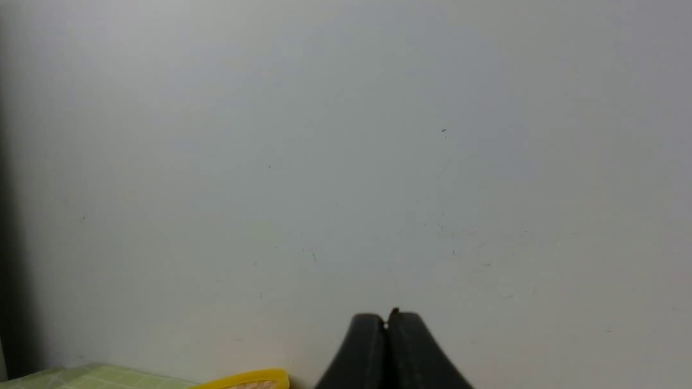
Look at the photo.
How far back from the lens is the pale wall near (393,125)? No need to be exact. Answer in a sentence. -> The pale wall near (393,125) appears at a camera distance of 67 centimetres.
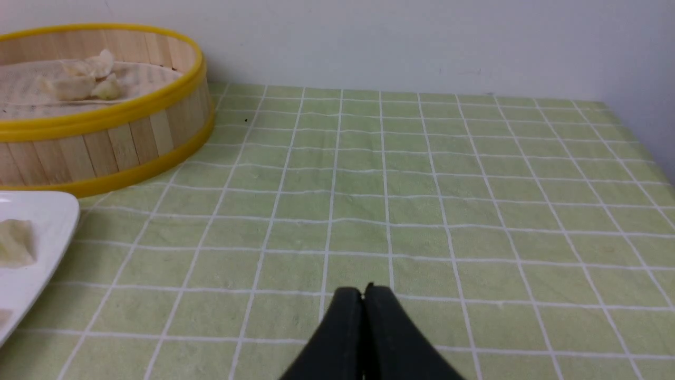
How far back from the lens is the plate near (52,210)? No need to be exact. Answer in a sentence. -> The plate near (52,210) appears at a camera distance of 36 centimetres.
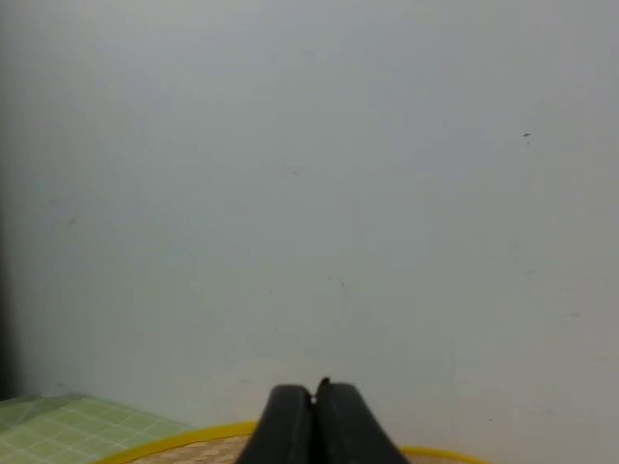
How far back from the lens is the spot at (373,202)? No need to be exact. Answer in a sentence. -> The spot at (373,202) appears at a camera distance of 50 centimetres.
